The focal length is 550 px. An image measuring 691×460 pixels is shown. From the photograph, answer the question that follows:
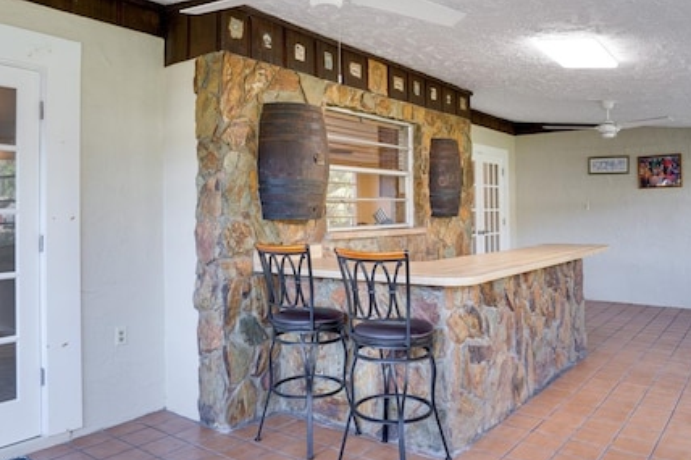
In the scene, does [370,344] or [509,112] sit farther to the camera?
[509,112]

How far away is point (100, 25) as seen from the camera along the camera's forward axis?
3.21 m

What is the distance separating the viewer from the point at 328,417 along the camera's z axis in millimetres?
3347

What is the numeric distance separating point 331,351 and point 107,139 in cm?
180

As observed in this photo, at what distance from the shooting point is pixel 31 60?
9.63 ft

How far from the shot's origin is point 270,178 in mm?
3344

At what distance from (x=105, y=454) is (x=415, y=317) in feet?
5.71

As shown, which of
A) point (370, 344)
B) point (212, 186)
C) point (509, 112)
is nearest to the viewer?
point (370, 344)

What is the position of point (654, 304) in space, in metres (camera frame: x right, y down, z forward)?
(3.89, 0.93, 6.83)

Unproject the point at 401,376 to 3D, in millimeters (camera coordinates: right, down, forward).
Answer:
(306, 793, 3037)

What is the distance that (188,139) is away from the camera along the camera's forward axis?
3387mm

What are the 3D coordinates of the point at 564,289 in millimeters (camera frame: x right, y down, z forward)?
(1693, 459, 4230)

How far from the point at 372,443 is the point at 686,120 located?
5054 millimetres

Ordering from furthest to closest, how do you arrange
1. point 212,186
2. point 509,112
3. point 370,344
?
point 509,112 → point 212,186 → point 370,344

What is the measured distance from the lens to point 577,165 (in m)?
7.36

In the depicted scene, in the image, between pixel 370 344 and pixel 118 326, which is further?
pixel 118 326

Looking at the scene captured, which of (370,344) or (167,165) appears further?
(167,165)

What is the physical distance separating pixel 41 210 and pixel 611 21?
3220mm

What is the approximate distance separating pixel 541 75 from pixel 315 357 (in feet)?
9.13

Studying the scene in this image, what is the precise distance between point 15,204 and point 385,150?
2911 millimetres

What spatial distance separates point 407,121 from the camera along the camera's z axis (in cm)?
480

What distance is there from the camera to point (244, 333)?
335 centimetres

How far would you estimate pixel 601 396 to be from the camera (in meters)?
3.63
